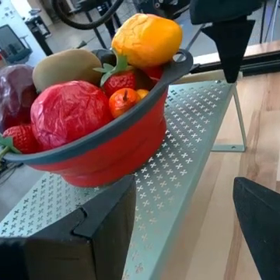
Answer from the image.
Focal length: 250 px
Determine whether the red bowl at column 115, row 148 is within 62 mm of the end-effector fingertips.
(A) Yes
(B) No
B
